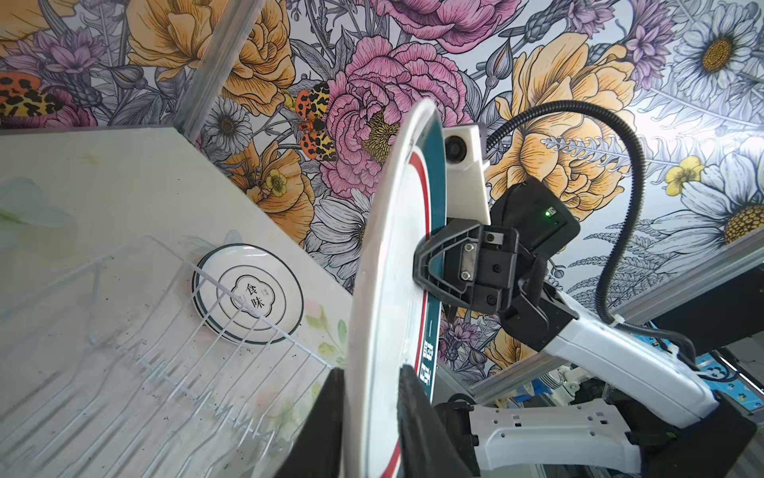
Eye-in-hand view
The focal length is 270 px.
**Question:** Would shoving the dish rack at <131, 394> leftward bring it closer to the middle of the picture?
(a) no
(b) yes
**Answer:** (a)

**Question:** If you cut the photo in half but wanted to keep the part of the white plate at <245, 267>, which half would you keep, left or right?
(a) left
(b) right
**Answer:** (a)

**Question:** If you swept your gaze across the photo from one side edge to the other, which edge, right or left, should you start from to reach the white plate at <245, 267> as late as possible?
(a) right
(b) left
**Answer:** (a)

